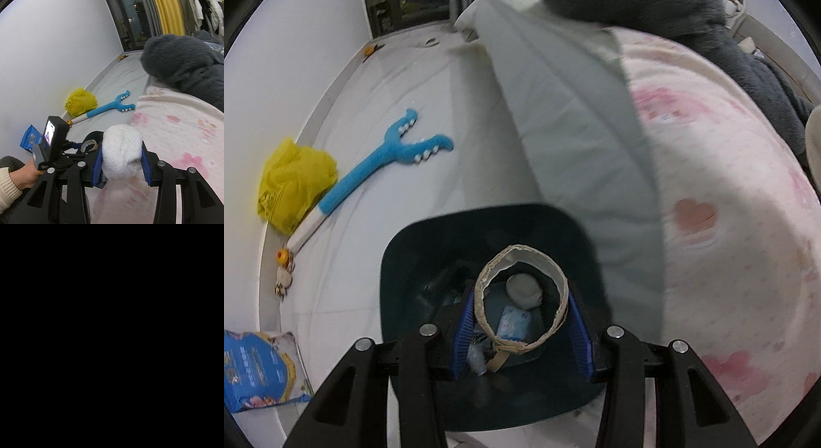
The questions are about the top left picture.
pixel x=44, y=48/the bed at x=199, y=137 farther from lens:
pixel x=44, y=48
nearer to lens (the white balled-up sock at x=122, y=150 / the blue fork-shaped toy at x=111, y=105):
white balled-up sock
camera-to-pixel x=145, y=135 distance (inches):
8
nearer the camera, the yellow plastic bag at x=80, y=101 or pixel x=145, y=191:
pixel x=145, y=191
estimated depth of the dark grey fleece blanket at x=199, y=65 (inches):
7
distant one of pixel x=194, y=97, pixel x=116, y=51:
pixel x=116, y=51
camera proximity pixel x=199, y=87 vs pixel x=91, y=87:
pixel x=199, y=87
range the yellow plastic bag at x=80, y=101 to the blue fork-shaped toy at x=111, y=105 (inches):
12
